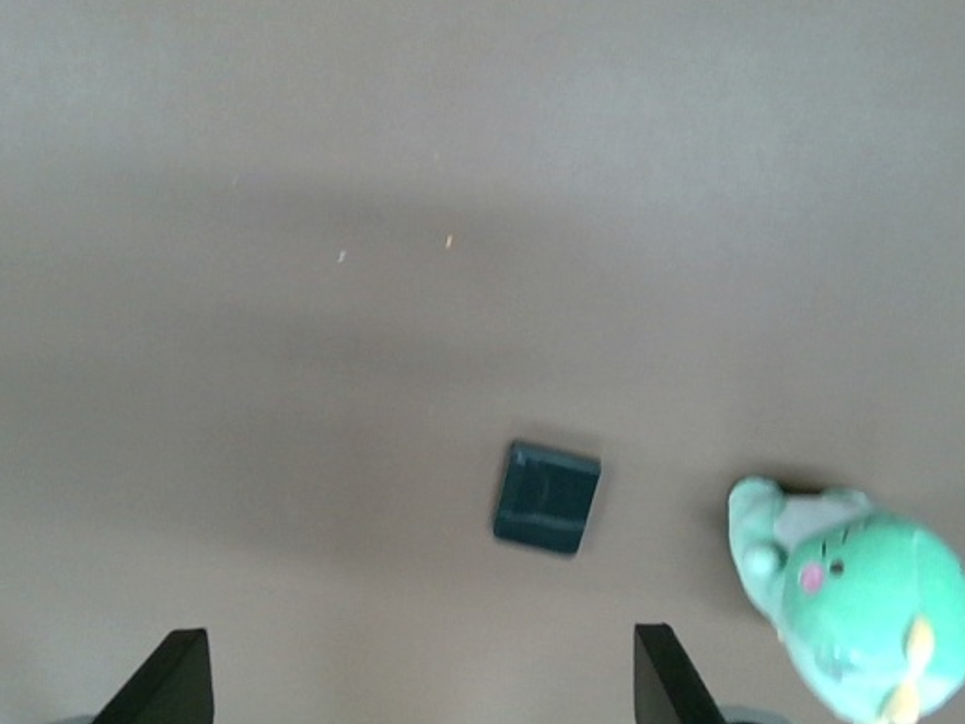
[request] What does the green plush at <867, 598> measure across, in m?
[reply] 0.108 m
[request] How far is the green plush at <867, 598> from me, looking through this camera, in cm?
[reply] 39.4 cm
